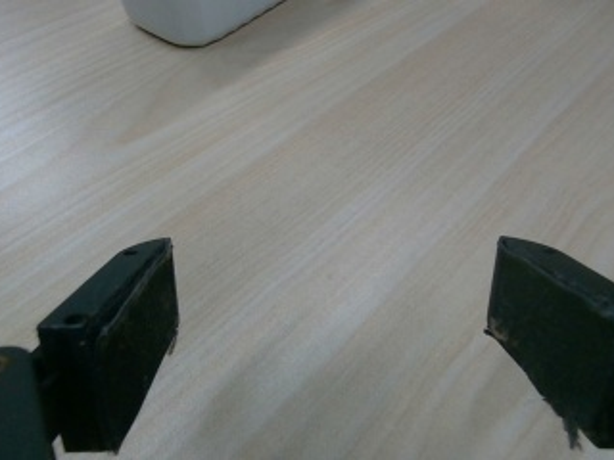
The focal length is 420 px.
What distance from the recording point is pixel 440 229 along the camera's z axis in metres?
0.160

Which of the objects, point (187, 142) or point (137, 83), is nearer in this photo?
point (187, 142)

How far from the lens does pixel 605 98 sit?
0.682ft

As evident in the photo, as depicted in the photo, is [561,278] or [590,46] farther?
[590,46]

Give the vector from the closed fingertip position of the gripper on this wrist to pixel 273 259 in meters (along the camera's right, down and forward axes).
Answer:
(-0.020, 0.003, 0.038)

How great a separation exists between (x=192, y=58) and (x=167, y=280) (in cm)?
17.4

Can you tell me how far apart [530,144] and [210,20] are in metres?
0.172

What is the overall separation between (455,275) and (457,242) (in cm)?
1.4

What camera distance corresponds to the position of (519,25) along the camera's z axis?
247 mm

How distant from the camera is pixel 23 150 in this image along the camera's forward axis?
185mm

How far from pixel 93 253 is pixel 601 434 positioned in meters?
0.155

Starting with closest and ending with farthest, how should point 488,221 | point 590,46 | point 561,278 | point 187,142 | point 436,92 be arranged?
point 561,278, point 488,221, point 187,142, point 436,92, point 590,46

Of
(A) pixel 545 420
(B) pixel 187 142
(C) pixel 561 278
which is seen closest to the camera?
(C) pixel 561 278

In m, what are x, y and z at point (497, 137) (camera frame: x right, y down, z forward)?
(0.087, -0.043, 0.191)

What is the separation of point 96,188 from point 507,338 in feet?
0.522

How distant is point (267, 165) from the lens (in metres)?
0.180

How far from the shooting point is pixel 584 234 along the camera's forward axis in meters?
0.159

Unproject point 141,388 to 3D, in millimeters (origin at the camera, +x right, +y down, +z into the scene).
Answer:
(-31, 30, 78)

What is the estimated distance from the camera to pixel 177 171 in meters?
0.177

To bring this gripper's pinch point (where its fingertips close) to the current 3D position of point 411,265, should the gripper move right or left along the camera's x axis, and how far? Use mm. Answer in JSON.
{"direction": "right", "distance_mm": 30}

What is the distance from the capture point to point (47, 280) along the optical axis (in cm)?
14.7

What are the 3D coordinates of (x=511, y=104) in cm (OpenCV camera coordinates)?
(10.0, -6.2, 20.4)

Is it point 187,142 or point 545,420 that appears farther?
point 187,142

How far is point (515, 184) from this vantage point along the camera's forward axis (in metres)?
0.174

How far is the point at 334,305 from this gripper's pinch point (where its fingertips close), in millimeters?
34

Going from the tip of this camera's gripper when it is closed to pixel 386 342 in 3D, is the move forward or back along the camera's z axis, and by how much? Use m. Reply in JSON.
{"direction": "forward", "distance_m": 0.021}
